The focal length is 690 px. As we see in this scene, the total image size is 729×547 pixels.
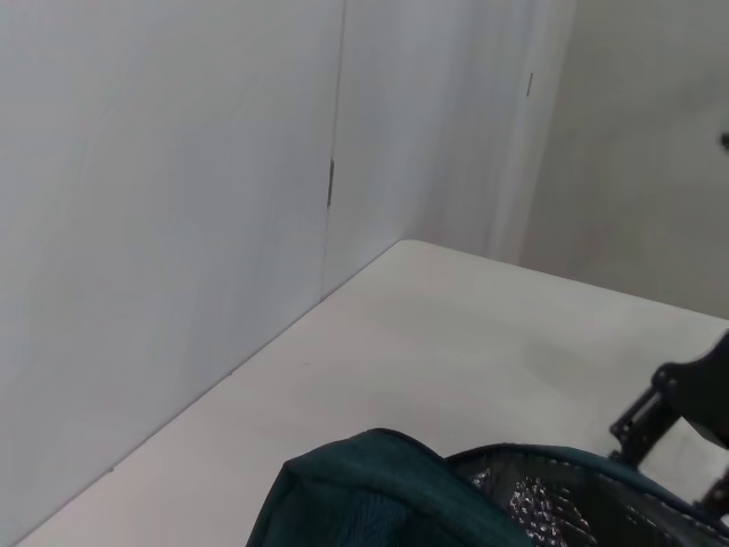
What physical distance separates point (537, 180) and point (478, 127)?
68.7 centimetres

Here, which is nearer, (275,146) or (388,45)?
(275,146)

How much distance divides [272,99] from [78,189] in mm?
184

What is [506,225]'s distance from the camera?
148.1cm

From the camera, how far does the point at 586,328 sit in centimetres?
73.3

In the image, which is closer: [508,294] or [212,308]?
[212,308]

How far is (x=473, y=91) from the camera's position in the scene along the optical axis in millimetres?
956

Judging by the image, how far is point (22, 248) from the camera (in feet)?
1.120

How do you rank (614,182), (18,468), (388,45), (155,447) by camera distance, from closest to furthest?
(18,468)
(155,447)
(388,45)
(614,182)

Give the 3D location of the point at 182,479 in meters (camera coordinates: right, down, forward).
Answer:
(-0.115, 0.134, 0.462)

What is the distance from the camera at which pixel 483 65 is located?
95.8 cm

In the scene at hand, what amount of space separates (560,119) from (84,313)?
1421mm

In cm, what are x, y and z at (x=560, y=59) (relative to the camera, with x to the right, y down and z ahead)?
(43.4, -46.3, 149.2)

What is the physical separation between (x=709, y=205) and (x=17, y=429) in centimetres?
153.0

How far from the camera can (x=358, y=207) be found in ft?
2.325

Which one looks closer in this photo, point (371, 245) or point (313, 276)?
point (313, 276)

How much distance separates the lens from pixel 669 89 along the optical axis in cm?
149.2

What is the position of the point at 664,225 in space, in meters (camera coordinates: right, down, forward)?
(0.702, -0.119, 1.600)

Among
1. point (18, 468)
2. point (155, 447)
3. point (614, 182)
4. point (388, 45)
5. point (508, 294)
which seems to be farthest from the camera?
point (614, 182)

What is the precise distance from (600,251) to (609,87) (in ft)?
1.267

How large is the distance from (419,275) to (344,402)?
0.273 metres

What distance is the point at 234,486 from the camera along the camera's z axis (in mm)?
463

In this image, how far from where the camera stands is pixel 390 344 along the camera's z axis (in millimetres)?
651
